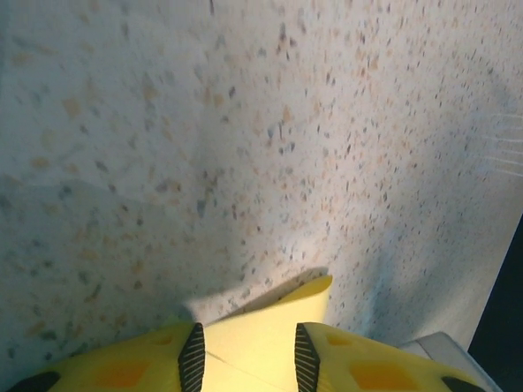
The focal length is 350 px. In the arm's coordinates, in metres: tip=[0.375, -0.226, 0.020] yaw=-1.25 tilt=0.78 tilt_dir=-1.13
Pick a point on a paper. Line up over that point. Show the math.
Paper: at (266, 313)
Going straight down, the gripper lands at: (223, 318)
Gap right in the picture ≈ 0.017 m
Gap up in the picture ≈ -0.008 m
Picture right, in the arm's axes = (cos(yaw), sin(yaw)) = (cos(-1.25), sin(-1.25)) = (0.315, -0.949)
Picture up, in the arm's axes = (-sin(yaw), cos(yaw)) = (0.949, 0.315)
Move = gap right · picture right + gap up · picture up = 0.017 · (0.315, -0.949) + (-0.008) · (0.949, 0.315) = (-0.002, -0.019) m
Goal = tip + move = (0.375, -0.226) + (-0.002, -0.019) = (0.373, -0.245) m
Length of the move = √((-0.002)² + (-0.019)²) = 0.019 m
Lined up already (within 0.02 m)? 0.019 < 0.02, so yes
